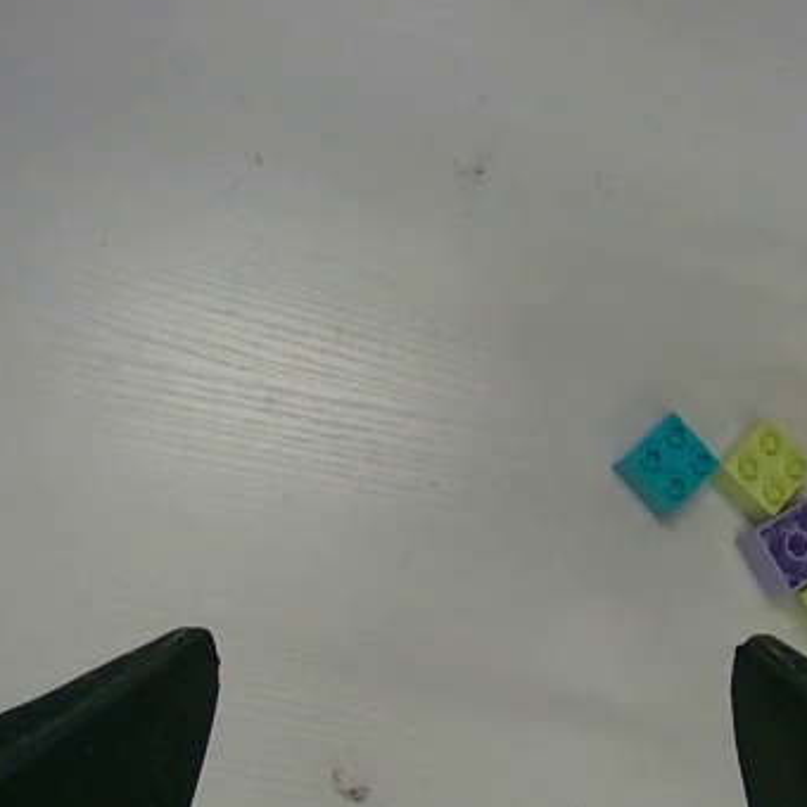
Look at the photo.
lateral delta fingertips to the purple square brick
13.3 cm to the right.

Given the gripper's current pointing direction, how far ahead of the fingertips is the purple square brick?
Roughly 17.7 cm.

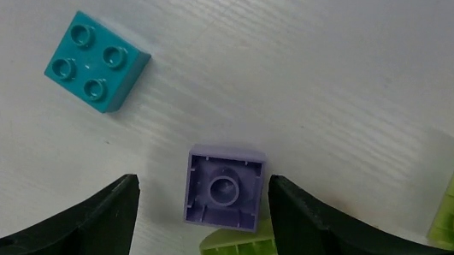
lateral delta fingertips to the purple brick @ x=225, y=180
1.0 cm to the right.

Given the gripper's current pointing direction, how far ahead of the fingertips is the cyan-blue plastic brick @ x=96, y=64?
Roughly 3.2 cm.

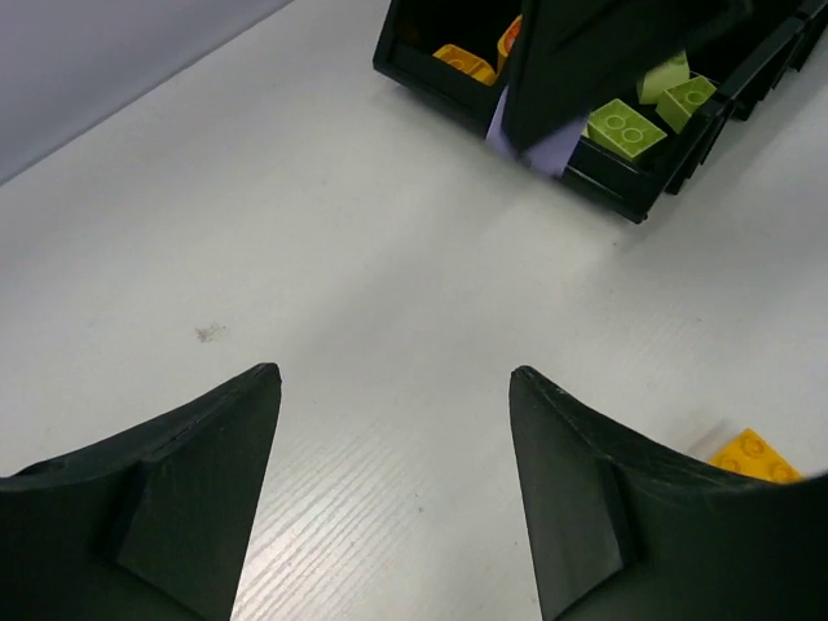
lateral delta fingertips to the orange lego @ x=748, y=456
16.9 cm to the right.

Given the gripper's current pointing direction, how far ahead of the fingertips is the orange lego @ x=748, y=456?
Roughly 2.1 cm.

